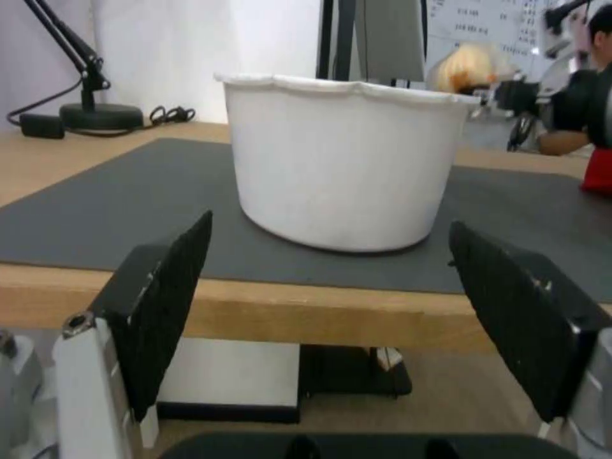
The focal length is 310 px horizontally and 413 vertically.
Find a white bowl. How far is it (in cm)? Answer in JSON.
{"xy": [343, 164], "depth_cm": 21.7}
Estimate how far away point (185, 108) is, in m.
0.793
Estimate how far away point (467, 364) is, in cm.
144.0
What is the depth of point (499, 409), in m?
1.252
